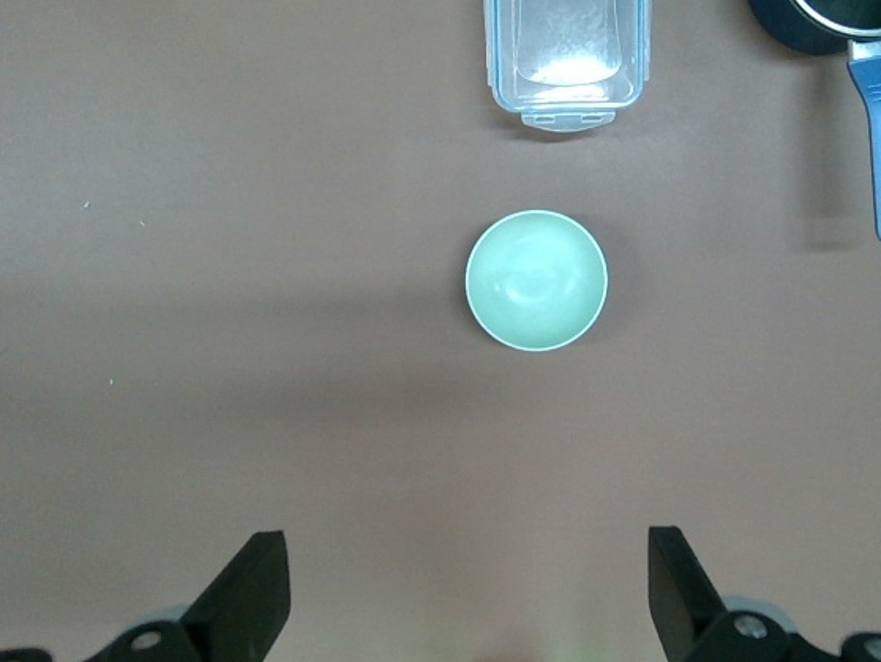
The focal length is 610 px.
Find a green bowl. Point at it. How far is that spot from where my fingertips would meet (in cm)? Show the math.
Where the fingertips would meet: pixel (469, 539), depth ≈ 16.4 cm
Green bowl: pixel (534, 267), depth ≈ 62.3 cm
Ahead = object depth − fingertip depth = 62.3 − 16.4 = 45.9 cm
Right of the fingertips ≈ 3.6 cm
Down from the fingertips ≈ -11.0 cm
Total distance = √(ahead² + right² + down²) = √(45.9² + 3.6² + (-11.0)²) = 47.3 cm
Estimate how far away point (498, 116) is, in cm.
59.8
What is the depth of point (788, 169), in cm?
59.7
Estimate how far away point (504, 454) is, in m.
0.653
